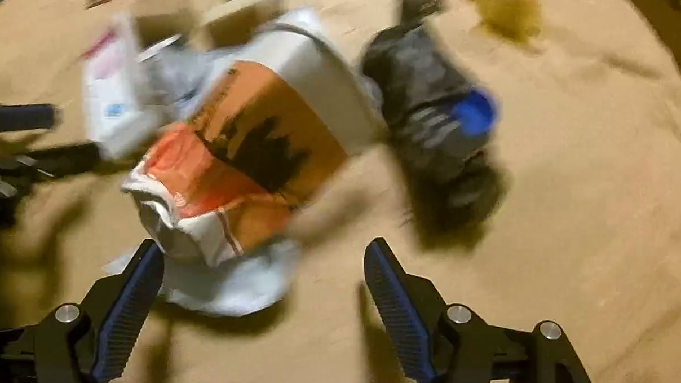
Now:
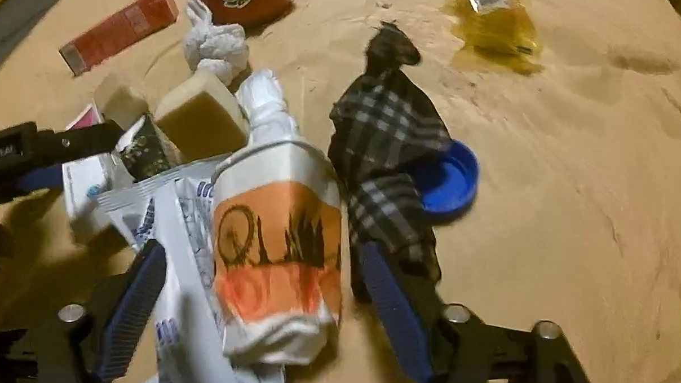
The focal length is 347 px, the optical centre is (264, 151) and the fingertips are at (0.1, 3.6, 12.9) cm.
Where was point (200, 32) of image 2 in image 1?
out of view
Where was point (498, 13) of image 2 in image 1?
out of view
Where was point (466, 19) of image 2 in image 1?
[481, 4]
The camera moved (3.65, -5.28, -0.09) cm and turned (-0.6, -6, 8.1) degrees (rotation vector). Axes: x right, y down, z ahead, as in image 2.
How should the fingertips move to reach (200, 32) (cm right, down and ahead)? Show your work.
Same point in image 1: out of view, so can't triangulate
Depth by eye ≈ 22.9 cm
Right of the camera ≈ -4.5 cm
Down from the camera ≈ -8.2 cm
From the fingertips = (right, down, depth) - fingertips = (-4.5, -8.2, 22.9) - (0.1, 3.6, 12.9) = (-4.6, -11.8, 10.0) cm
If I closed now, would that point be between the fingertips? no
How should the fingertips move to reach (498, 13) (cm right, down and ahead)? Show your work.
Same point in image 1: out of view, so can't triangulate
Depth by eye ≈ 16.0 cm
Right of the camera ≈ 14.0 cm
Down from the camera ≈ -8.2 cm
From the fingertips = (right, down, depth) - fingertips = (14.0, -8.2, 16.0) - (0.1, 3.6, 12.9) = (13.9, -11.8, 3.1) cm
If I closed now, would that point be between the fingertips? no
